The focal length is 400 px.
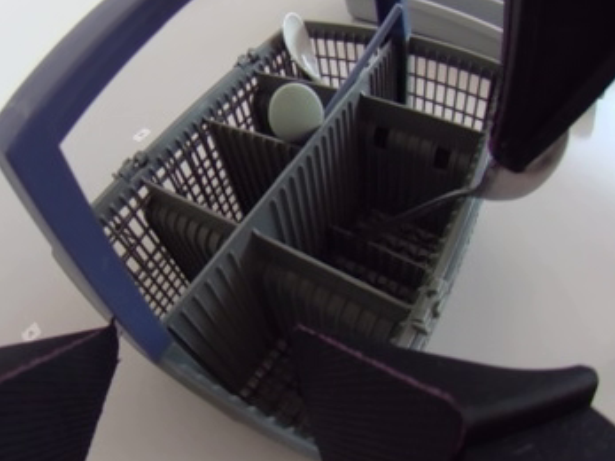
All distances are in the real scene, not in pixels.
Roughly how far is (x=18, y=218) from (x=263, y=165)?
1.004 ft

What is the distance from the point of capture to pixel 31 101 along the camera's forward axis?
0.196 feet

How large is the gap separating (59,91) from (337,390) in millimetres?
80

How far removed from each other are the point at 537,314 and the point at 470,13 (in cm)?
38.1

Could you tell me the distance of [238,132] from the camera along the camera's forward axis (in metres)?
0.202

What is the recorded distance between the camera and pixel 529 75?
0.088 metres

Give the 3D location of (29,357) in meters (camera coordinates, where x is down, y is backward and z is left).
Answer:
(0.023, -0.056, 0.048)

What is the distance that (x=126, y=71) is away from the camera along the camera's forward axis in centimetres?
49.1

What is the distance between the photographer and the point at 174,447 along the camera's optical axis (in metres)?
0.207

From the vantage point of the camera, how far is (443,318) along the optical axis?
242 millimetres

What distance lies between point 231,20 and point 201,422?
54.0 centimetres

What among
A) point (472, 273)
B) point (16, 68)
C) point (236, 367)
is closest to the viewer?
point (236, 367)

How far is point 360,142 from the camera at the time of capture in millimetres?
222

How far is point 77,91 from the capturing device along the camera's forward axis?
0.065 m

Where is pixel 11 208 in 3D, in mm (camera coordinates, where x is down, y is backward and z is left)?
(-25, -354, 321)

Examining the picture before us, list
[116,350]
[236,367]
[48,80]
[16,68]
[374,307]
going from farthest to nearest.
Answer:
[16,68], [236,367], [374,307], [116,350], [48,80]

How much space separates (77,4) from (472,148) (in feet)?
1.986

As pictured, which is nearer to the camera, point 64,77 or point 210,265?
point 64,77

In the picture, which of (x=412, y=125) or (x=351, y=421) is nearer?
(x=351, y=421)

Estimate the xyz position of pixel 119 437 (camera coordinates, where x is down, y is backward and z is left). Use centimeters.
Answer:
(13.4, -21.1, 11.2)

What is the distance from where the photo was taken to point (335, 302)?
0.152 metres

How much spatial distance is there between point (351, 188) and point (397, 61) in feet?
0.281
